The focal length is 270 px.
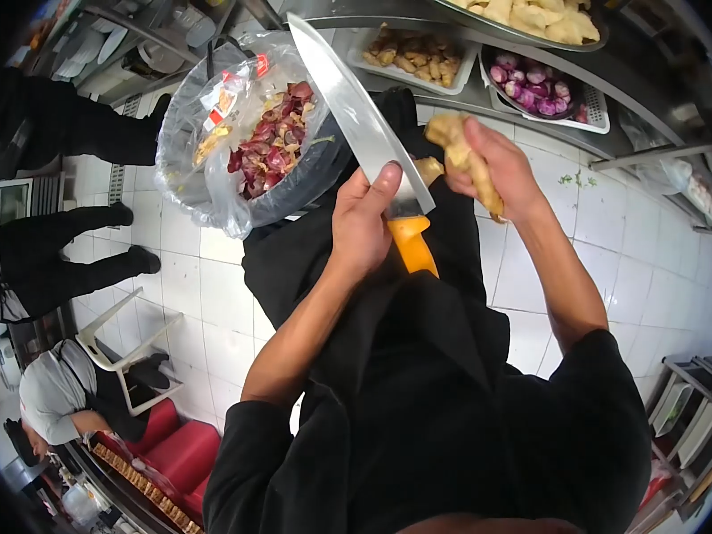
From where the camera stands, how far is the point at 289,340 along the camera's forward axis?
0.302 meters

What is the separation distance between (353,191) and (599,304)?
13.73 inches

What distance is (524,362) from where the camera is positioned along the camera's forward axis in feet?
2.890

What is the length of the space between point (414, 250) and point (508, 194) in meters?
0.116

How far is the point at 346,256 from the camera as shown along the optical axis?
25.9 cm

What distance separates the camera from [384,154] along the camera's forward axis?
241 mm

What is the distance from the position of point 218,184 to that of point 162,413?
4.085ft

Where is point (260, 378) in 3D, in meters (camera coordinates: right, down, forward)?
(-0.122, 0.141, 0.312)

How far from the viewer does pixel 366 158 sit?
244mm

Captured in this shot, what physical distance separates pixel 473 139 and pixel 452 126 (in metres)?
0.023

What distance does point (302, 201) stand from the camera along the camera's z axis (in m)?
0.414

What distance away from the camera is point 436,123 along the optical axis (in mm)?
217

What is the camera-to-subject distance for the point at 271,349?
316 mm

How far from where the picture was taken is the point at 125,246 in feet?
3.478

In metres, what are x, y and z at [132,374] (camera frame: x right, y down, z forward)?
(-1.103, 0.517, 0.924)

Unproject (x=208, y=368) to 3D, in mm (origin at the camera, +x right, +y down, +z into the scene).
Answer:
(-726, 492, 1127)

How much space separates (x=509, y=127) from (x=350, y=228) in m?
0.861
